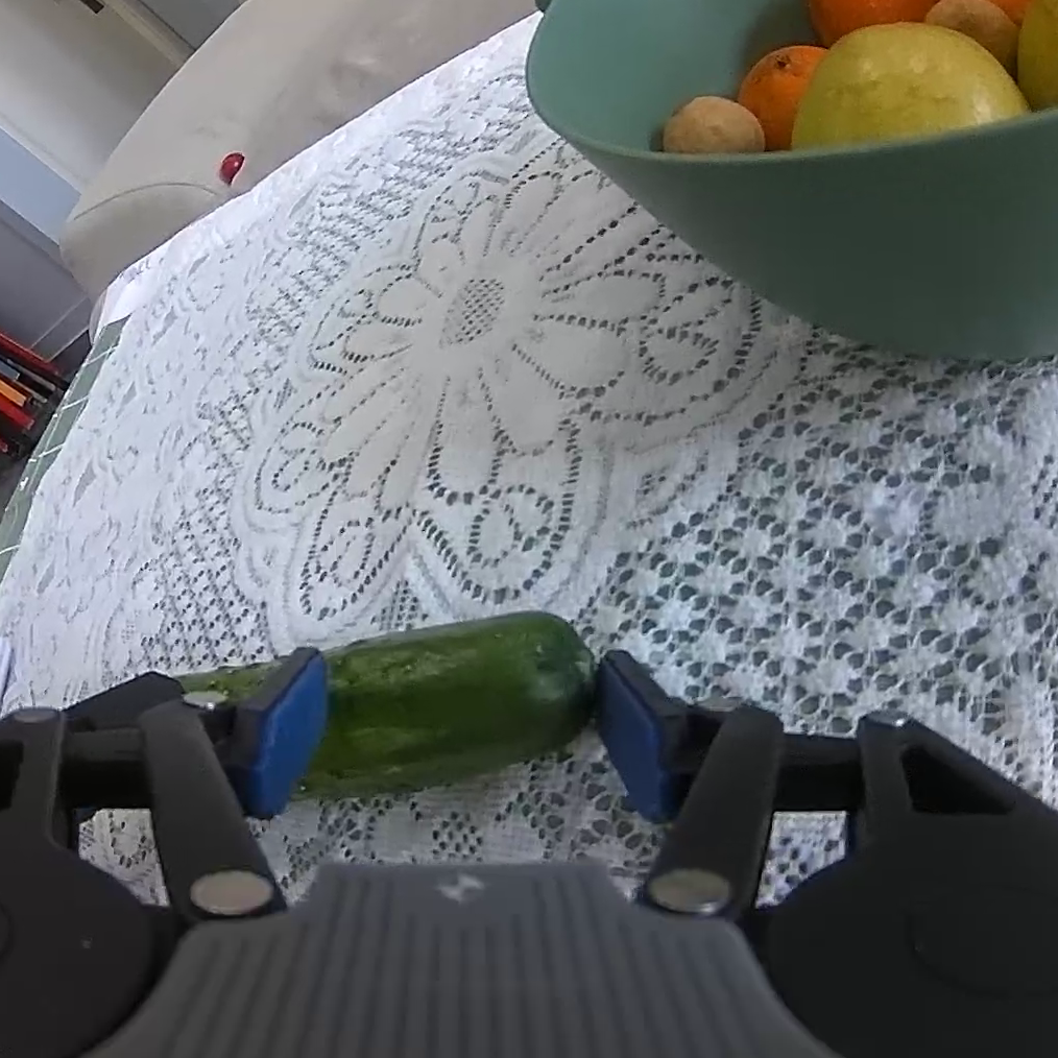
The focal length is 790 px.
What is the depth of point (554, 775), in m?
0.16
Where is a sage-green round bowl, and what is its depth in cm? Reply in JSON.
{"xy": [1046, 233], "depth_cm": 8.7}
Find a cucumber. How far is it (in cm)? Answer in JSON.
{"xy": [465, 699], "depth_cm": 13.7}
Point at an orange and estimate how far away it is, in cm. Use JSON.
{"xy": [778, 77], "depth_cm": 17.9}
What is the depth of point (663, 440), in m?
0.20
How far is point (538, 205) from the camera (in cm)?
29.4
